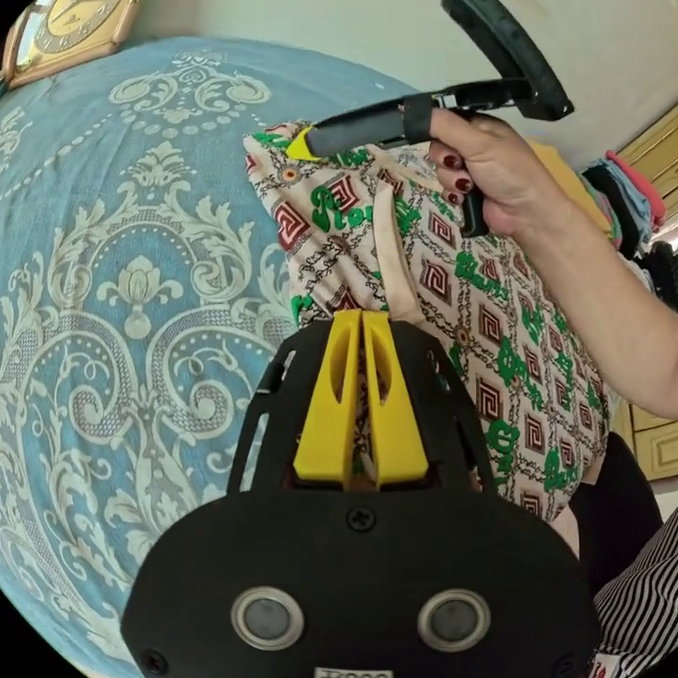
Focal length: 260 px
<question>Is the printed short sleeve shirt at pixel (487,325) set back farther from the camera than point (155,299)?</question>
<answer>Yes</answer>
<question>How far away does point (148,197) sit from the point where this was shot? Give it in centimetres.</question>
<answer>22.8 cm</answer>
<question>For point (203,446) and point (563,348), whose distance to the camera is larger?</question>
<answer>Point (563,348)</answer>
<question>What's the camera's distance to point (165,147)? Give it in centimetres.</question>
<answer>25.2 cm</answer>
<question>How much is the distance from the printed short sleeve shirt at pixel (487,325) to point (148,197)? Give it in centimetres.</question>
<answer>49.7 cm</answer>
